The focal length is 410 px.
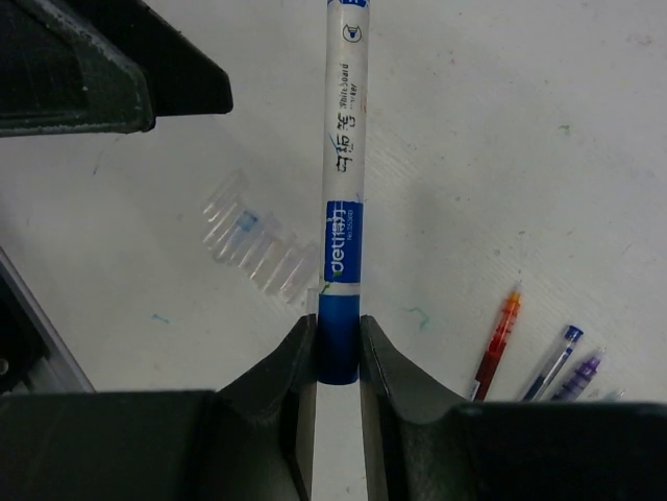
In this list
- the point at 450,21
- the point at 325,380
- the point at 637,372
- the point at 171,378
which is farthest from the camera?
the point at 171,378

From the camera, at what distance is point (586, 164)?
24.6cm

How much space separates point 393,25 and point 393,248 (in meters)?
0.159

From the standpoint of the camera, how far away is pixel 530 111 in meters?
0.258

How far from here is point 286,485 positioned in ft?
0.198

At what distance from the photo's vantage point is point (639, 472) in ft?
0.099

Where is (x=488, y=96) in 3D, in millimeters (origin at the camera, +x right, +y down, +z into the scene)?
(95, -104, 266)

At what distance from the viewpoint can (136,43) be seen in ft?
0.409

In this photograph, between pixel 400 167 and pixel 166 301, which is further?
pixel 166 301

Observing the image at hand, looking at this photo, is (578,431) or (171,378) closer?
(578,431)

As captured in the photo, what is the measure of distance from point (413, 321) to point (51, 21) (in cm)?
22.8

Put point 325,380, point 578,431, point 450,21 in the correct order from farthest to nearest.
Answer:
point 450,21, point 325,380, point 578,431

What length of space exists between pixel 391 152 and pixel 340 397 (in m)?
0.167

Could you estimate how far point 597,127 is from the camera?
0.247 metres

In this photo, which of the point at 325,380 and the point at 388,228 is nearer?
the point at 325,380

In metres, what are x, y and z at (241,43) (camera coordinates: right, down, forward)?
(-0.079, -0.168, 0.319)

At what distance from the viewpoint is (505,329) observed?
0.800 feet

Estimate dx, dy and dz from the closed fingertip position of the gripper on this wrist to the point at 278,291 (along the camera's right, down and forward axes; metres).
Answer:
(-0.043, 0.007, 0.141)

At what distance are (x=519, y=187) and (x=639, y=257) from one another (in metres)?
0.078

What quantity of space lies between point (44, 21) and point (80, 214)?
31.0 cm

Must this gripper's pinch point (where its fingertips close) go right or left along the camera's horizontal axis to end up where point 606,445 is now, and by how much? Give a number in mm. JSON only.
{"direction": "right", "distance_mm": 22}

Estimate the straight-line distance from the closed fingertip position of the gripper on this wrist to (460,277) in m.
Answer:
0.134

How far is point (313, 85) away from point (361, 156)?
18.3 cm

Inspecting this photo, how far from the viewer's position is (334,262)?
13.9cm

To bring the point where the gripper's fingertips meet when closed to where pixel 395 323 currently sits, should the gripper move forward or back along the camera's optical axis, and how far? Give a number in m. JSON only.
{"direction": "forward", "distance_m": 0.117}

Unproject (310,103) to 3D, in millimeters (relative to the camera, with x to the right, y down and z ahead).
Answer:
(-23, -112, 298)

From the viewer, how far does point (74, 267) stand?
1.121 ft
